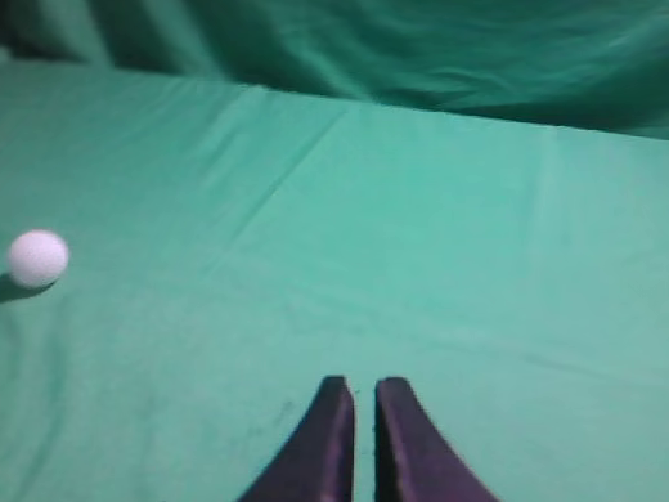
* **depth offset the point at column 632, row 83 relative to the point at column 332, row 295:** 19.0 centimeters
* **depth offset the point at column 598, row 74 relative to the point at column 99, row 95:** -14.5 centimeters
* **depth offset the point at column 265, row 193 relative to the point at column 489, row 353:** 17.8 centimeters
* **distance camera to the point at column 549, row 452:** 35.4 centimeters
